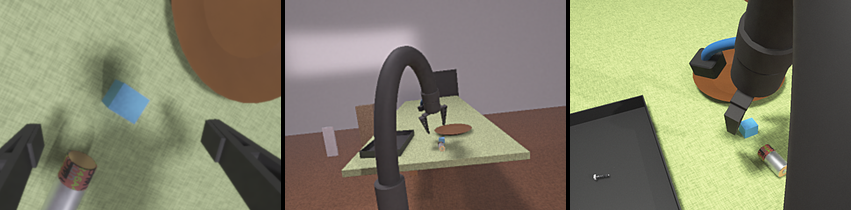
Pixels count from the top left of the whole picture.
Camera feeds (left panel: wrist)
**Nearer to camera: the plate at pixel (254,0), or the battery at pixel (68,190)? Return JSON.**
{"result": "battery"}

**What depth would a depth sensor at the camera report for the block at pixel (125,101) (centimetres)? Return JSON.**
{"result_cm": 14.6}

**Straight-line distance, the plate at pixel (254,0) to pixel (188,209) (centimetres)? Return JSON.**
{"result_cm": 22.2}

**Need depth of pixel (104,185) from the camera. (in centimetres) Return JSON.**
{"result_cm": 18.3}

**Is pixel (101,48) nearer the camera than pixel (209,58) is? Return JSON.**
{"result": true}

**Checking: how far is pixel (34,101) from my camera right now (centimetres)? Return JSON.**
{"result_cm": 13.8}

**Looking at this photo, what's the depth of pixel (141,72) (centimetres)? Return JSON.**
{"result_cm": 16.9}

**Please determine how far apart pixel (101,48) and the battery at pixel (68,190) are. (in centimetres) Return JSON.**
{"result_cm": 10.9}

